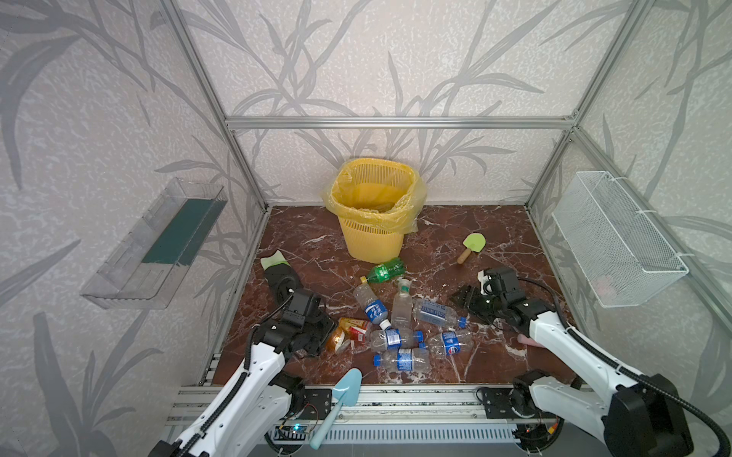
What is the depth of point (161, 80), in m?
0.723
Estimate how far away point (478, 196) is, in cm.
127.6
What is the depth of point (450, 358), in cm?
82.9
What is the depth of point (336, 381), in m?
0.781
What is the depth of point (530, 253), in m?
1.082
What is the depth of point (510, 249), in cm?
109.5
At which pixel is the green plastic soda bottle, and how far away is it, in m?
(395, 267), 0.973 m
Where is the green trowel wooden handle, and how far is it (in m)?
(476, 242), 1.107 m
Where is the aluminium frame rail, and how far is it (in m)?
(232, 123), 0.961 m
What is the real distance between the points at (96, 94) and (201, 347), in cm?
70.8
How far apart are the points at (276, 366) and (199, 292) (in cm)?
50.5
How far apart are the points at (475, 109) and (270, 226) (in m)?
0.907
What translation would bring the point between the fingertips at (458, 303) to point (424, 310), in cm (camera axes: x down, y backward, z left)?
2.5, -1.0, 10.3
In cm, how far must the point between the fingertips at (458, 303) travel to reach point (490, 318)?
14.4
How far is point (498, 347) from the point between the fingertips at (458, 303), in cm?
17.9
